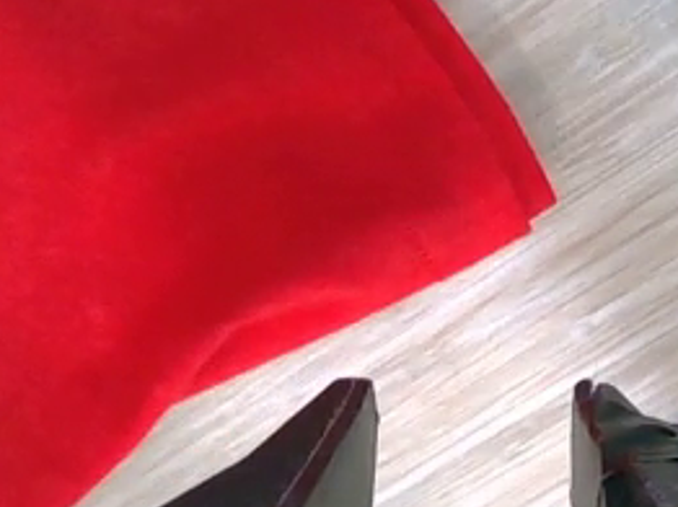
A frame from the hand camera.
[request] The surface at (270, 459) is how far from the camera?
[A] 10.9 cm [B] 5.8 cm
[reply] [A]
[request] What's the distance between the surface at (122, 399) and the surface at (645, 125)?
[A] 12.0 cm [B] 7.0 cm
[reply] [A]
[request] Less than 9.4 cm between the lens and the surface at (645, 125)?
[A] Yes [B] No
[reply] [B]
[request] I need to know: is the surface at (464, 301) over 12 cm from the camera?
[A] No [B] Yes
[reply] [B]
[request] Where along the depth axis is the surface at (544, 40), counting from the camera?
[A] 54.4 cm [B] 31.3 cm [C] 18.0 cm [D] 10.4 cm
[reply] [C]
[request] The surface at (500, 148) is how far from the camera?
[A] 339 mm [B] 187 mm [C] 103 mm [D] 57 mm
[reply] [B]
